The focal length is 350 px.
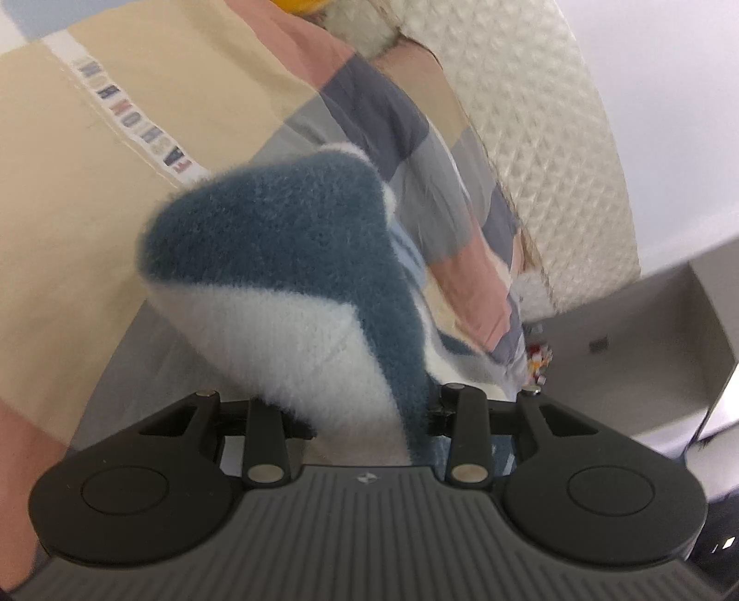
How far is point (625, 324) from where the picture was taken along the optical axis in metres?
1.156

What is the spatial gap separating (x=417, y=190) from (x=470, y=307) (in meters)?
0.243

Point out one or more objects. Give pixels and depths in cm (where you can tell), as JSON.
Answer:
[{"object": "cream quilted headboard", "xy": [531, 115], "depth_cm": 69.8}, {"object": "white plush toy", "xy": [364, 27], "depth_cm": 59.8}, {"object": "patchwork bedcover", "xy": [93, 186], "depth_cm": 16.7}, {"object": "lettered strip", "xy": [133, 111], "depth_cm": 20.0}, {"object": "fluffy garment", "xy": [286, 250]}]

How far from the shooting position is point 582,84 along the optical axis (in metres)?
0.615

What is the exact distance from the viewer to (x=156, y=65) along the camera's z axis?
22.5 cm

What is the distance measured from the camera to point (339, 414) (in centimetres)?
9.7

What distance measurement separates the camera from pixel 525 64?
614 millimetres

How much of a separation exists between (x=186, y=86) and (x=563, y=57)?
80.3 cm

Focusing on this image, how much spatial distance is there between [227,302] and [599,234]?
1.119m

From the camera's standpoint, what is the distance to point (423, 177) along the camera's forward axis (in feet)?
1.692

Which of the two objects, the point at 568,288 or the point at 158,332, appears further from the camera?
the point at 568,288

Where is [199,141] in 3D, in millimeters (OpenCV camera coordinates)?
(-145, -131, 255)

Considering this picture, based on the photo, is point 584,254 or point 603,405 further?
point 603,405

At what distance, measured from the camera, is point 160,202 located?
0.211 m

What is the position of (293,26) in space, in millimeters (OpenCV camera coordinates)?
(-111, -406, 404)

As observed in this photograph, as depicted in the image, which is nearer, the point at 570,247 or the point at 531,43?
the point at 531,43

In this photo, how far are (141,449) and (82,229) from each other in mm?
172

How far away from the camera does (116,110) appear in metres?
0.185
